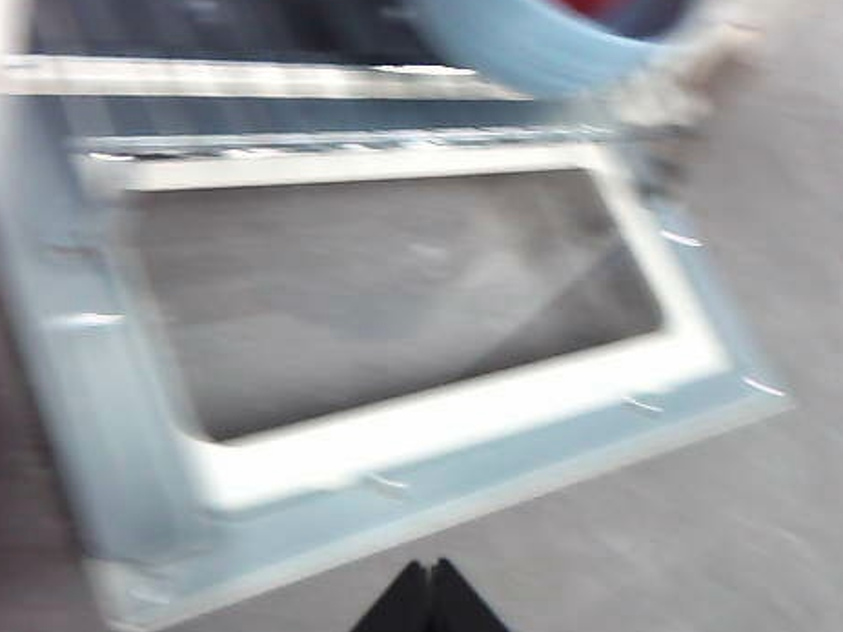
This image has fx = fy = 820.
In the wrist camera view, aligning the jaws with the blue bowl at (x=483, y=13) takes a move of 1.9cm right and 9.2cm up.
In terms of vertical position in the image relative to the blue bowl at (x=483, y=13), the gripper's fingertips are further down.
